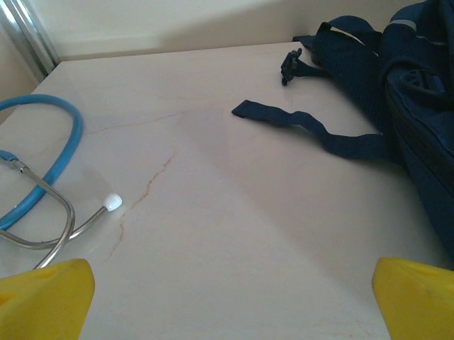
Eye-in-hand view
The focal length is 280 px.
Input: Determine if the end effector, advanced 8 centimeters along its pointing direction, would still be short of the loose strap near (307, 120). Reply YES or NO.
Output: YES
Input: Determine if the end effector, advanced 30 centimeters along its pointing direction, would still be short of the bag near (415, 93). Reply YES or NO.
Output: NO
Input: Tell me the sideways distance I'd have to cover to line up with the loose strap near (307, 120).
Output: right: 7 centimeters
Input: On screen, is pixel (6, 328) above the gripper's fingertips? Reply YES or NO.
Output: NO
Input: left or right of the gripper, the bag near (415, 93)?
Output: right
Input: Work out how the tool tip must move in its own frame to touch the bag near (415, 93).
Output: right: 13 centimeters, up: 4 centimeters, forward: 14 centimeters
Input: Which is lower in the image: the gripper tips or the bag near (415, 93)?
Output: the gripper tips
